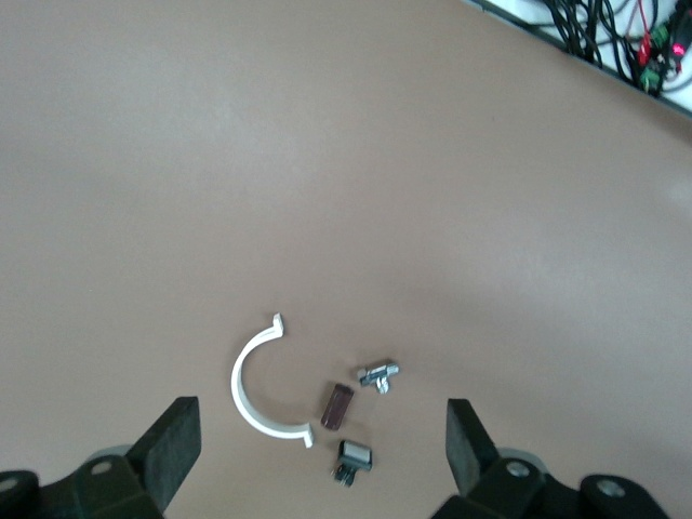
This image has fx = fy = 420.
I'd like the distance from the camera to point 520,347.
Roughly 24.4 in from the viewpoint.

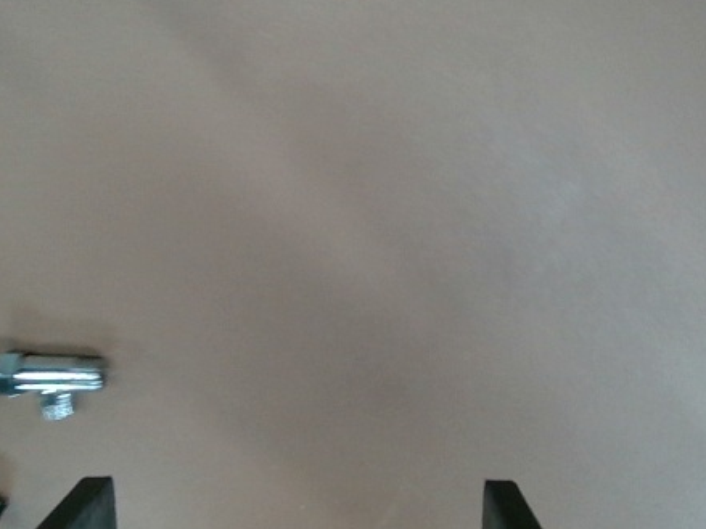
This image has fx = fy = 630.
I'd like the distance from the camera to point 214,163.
Roughly 12.4 in from the viewpoint.

